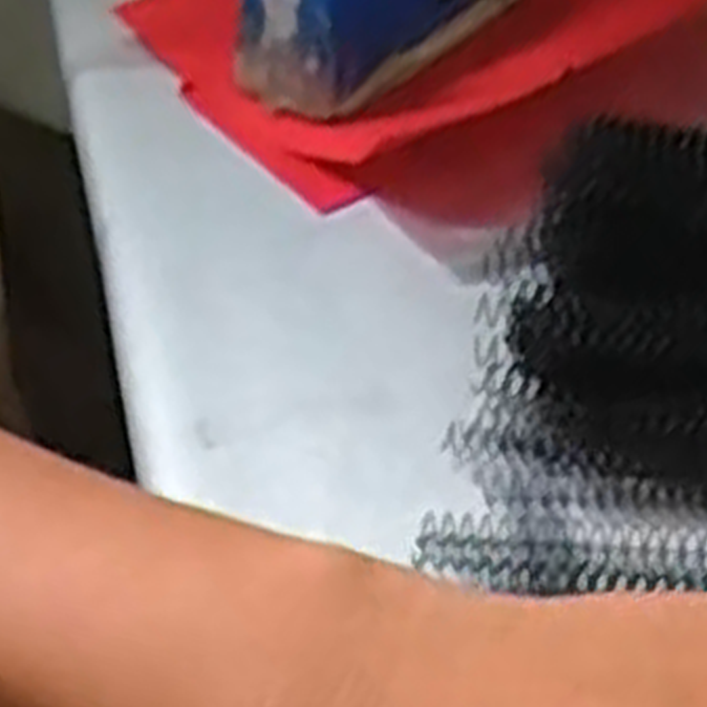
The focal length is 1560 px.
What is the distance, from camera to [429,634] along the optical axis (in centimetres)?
21.8

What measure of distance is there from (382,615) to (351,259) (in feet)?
1.387

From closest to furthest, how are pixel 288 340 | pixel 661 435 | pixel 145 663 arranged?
pixel 145 663
pixel 661 435
pixel 288 340

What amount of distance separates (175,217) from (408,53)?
149 millimetres

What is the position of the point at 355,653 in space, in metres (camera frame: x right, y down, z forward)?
(0.000, 0.042, 0.214)

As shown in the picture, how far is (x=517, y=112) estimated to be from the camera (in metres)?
0.672

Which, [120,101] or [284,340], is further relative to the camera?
[120,101]

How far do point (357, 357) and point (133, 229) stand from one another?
0.428 feet

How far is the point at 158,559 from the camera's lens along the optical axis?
228 mm

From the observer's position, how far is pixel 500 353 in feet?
1.827

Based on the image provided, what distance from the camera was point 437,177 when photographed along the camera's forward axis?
2.173ft

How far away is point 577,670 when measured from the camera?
212 millimetres

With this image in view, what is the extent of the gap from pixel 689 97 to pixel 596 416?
26.0 cm

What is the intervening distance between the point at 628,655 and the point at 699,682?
11 millimetres

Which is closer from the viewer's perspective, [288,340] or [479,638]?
[479,638]

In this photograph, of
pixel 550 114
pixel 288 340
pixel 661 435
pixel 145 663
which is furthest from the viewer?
pixel 550 114

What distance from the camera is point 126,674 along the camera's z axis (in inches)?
8.34

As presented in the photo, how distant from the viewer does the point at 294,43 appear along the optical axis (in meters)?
0.700

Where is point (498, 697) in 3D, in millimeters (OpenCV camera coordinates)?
(20, 47, 208)

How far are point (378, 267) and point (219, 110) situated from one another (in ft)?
0.454

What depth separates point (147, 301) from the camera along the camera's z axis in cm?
63.3

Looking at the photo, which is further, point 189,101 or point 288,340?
point 189,101

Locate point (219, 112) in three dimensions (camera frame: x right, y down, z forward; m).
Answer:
(-0.061, -0.109, 0.719)
